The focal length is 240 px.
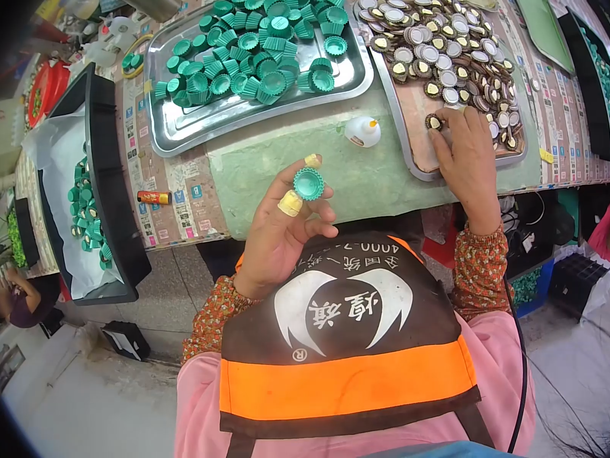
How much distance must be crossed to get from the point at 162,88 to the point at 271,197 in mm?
285

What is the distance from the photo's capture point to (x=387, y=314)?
0.721 feet

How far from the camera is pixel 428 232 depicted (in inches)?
44.35

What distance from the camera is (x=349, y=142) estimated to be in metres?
0.305

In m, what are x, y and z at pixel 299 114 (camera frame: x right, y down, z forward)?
(-0.010, -0.159, 0.302)

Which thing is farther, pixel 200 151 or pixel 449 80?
pixel 200 151

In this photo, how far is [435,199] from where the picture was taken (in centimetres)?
31.9

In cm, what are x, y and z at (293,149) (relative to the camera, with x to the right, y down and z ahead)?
(-1.7, -11.2, 31.7)

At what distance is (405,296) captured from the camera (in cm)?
23.4

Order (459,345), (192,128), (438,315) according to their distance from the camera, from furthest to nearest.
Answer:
1. (192,128)
2. (438,315)
3. (459,345)

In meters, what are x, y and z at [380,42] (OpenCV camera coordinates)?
(0.097, -0.256, 0.235)

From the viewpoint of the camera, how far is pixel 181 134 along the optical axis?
32.1 centimetres

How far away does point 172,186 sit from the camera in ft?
1.153

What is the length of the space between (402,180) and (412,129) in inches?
3.04

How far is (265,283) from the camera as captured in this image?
0.898 ft

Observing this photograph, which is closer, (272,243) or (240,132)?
(272,243)

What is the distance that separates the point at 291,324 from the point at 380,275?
0.122 meters

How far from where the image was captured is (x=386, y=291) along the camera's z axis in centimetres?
24.6

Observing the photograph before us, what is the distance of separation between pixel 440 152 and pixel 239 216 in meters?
0.301

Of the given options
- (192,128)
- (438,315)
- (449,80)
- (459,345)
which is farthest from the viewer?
(192,128)

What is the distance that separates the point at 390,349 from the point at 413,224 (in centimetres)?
32.5

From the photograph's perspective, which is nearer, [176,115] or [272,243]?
[272,243]

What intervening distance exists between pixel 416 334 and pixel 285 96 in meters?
0.346
